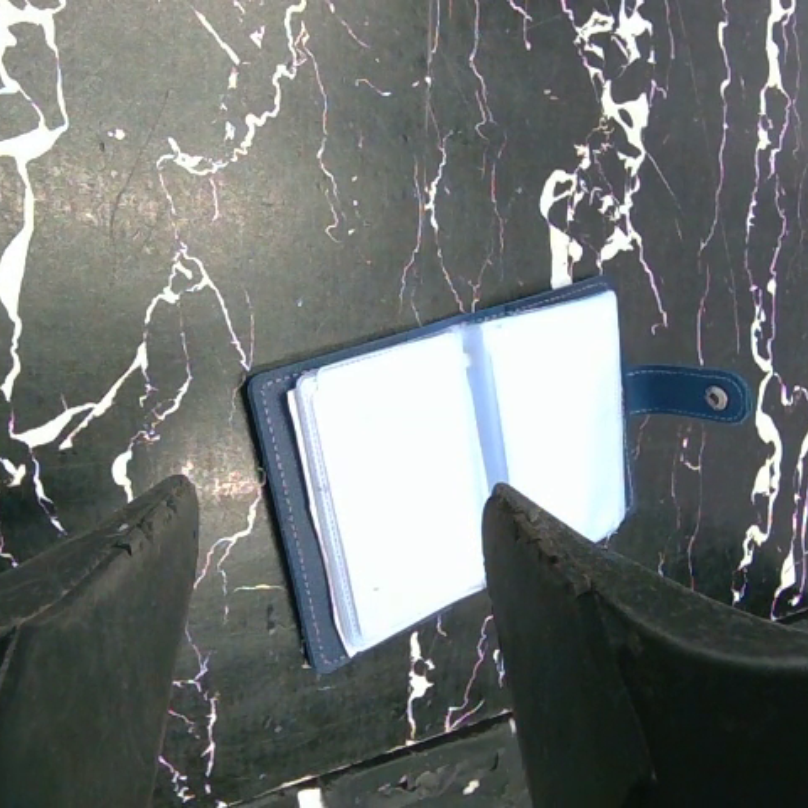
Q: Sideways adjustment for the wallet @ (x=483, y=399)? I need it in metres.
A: 0.05 metres to the right.
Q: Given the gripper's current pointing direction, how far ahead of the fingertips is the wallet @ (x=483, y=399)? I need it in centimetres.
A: That'd be 8 centimetres.
